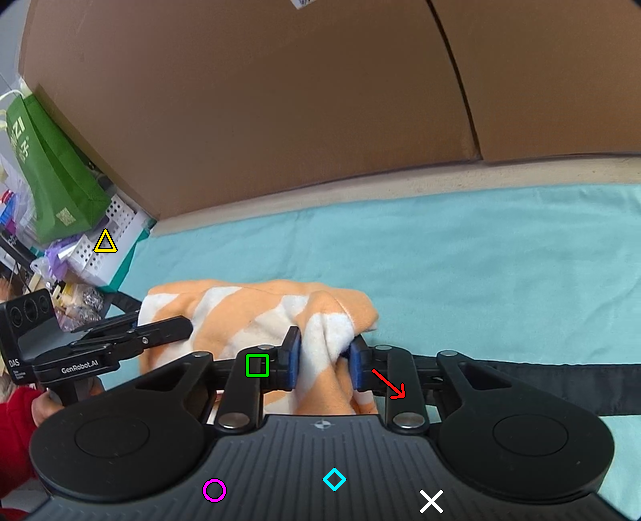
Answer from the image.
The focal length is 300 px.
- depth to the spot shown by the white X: 36 mm.
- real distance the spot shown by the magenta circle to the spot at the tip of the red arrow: 50 mm.
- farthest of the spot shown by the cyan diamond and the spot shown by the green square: The spot shown by the green square.
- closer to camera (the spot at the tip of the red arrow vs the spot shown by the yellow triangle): The spot at the tip of the red arrow.
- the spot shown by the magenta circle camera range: 38 mm.
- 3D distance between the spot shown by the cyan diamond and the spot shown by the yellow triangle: 736 mm.
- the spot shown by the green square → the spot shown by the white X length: 62 mm.
